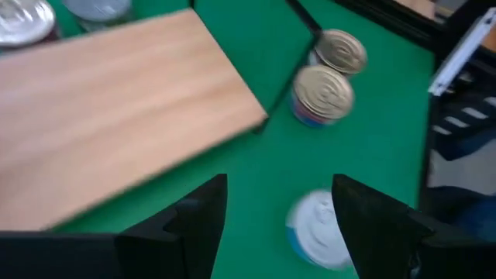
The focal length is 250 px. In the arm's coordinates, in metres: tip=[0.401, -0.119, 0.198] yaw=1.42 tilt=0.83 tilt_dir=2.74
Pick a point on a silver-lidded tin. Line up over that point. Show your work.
Silver-lidded tin: pixel (101, 14)
Going straight down, the gripper lands at: (220, 228)
Offset right in the image ~ -0.175 m
Offset up in the image ~ 0.270 m
Image right, in the arm's axes = (cos(yaw), sin(yaw)) = (cos(1.42), sin(1.42)) = (0.150, 0.989)
Image up, in the arm's axes = (-sin(yaw), cos(yaw)) = (-0.989, 0.150)
Move = offset right * image right + offset up * image up = -0.175 * (0.150, 0.989) + 0.270 * (-0.989, 0.150) = (-0.293, -0.133) m
New position = tip + move = (0.401, -0.119) + (-0.293, -0.133) = (0.108, -0.252) m
Distance to move = sqrt((-0.293)**2 + (-0.133)**2) = 0.322 m
Lined up before moving (within 0.02 m)? 0.322 >= 0.02, so no
